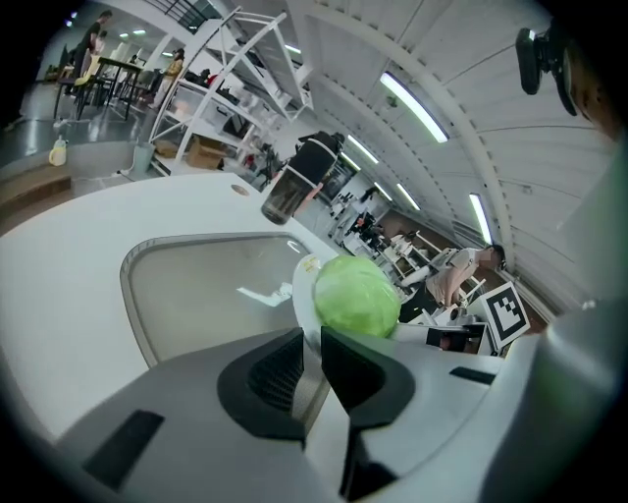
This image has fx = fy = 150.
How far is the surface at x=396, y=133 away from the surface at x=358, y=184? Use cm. Measured in 3D, the distance from the surface at x=396, y=133 to the surface at x=358, y=184 is 221 centimetres.
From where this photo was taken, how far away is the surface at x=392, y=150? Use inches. Relative to the camera, the surface at x=392, y=150 sits at a depth of 129 inches.
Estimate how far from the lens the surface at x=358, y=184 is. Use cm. Relative to the camera, the surface at x=358, y=184 sits at a depth of 466 centimetres.
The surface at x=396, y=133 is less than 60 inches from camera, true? nope
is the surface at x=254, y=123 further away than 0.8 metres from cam yep
